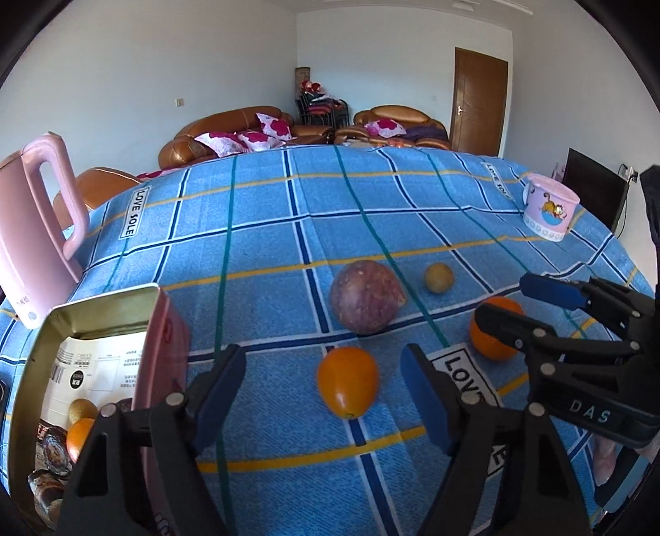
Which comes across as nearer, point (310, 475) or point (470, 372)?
point (310, 475)

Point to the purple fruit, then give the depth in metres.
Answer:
[366, 301], 0.148 metres

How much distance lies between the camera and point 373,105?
3.268 metres

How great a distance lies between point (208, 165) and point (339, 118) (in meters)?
3.821

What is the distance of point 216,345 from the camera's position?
0.540ft

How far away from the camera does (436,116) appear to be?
9.926 feet

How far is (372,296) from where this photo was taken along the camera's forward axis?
0.148m

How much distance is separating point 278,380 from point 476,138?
449.9 cm

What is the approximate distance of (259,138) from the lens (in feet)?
7.090

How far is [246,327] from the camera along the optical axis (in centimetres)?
17.6

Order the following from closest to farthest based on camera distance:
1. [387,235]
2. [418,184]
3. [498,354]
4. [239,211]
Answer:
[498,354] < [387,235] < [239,211] < [418,184]

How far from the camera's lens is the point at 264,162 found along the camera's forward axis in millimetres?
332

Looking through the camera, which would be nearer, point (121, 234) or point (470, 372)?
point (470, 372)

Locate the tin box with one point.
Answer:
(103, 371)

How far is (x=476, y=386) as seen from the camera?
133 mm

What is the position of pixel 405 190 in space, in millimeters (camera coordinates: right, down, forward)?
(118, -131, 330)

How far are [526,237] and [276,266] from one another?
34.8 cm

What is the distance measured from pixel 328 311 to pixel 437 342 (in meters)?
0.085

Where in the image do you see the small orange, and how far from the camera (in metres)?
(347, 382), 0.119 metres

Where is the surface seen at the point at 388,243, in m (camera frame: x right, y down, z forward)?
(0.068, -0.040, 0.254)

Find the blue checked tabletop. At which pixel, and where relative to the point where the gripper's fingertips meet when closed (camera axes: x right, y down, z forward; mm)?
[268, 215], offset (-63, -113, 153)
